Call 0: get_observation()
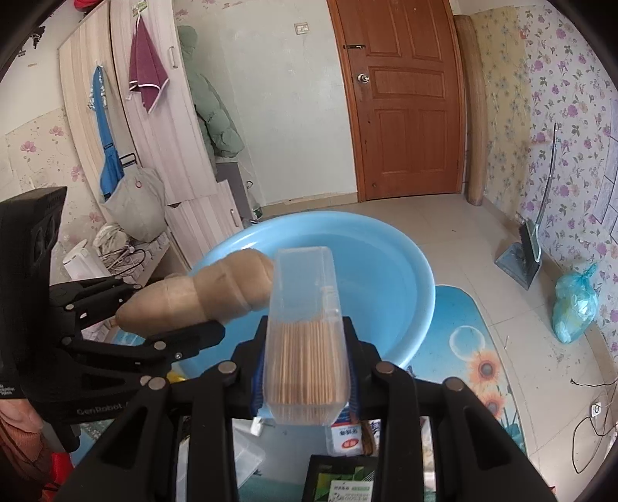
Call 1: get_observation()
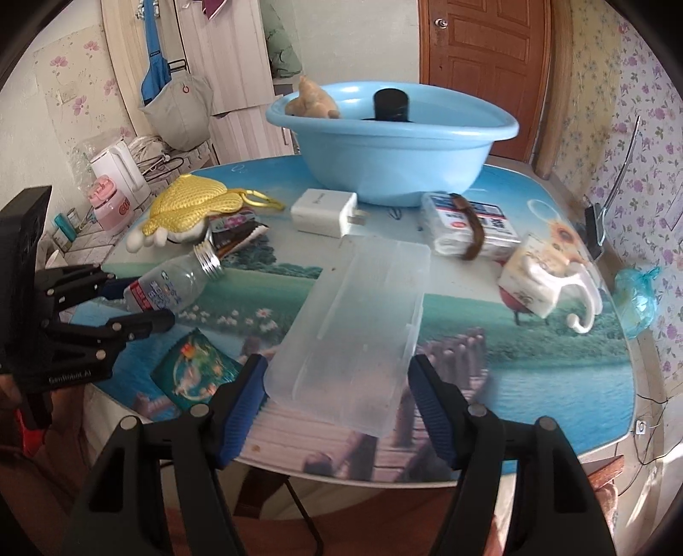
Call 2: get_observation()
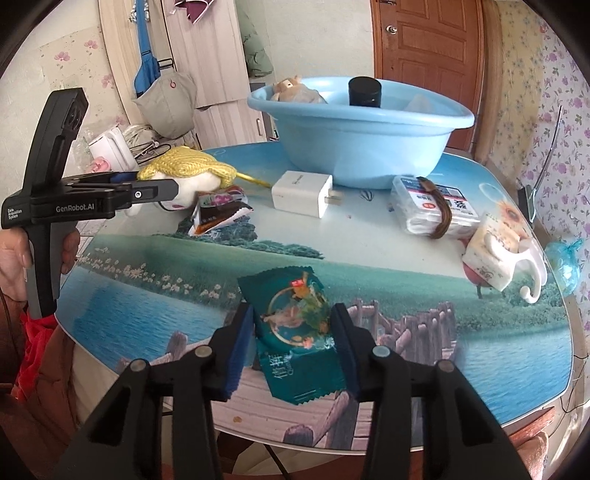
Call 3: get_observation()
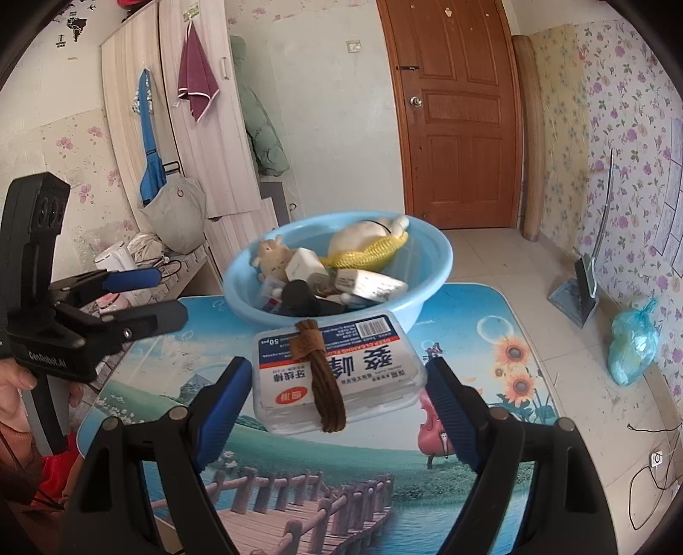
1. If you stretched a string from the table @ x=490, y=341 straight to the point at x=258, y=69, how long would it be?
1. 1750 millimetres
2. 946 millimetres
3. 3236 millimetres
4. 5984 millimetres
1
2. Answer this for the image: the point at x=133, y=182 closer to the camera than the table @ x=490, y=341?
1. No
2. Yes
1
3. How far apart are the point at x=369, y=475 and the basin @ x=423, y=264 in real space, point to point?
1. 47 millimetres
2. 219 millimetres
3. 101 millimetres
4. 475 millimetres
2
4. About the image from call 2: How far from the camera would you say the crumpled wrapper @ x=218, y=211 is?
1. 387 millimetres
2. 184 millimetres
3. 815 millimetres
2
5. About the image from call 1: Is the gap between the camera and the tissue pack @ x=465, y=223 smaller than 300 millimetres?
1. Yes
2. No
1
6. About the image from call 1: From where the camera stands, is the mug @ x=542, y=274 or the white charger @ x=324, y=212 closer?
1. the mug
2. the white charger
1
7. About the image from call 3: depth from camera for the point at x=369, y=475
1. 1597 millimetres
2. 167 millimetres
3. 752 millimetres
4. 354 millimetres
2
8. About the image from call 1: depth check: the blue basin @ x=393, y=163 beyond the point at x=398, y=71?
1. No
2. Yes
1
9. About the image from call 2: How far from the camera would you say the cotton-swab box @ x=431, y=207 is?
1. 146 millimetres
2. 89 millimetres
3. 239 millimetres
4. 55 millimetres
1
